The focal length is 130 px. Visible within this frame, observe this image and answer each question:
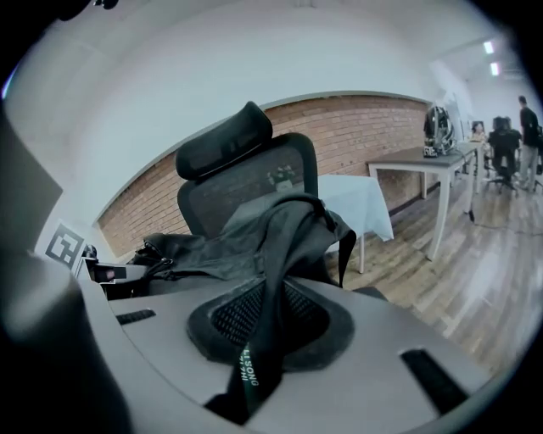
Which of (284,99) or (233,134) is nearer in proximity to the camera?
(233,134)

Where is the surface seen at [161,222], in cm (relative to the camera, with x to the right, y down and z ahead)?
(-116.1, 8.1, 108.6)

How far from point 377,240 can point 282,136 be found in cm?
133.8

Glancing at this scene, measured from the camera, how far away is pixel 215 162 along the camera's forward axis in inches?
14.70

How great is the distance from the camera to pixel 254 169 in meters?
0.36

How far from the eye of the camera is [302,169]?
1.087 ft

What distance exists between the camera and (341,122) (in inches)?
36.35

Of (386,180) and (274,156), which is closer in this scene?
(274,156)

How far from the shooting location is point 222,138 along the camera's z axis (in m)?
0.34

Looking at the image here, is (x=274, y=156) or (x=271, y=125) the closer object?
(x=271, y=125)

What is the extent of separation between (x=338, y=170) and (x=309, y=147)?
0.93 meters

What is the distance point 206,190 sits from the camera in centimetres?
41.0

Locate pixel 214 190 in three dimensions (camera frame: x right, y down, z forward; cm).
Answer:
(-19.8, -8.3, 40.5)

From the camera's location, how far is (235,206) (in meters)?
0.41

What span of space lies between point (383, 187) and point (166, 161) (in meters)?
2.18

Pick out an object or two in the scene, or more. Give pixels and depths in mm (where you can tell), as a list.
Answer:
- white desk (428, 162)
- white-draped table (361, 204): 543 mm
- bag (221, 247)

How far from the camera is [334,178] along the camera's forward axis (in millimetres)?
790

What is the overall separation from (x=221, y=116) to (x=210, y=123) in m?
0.09
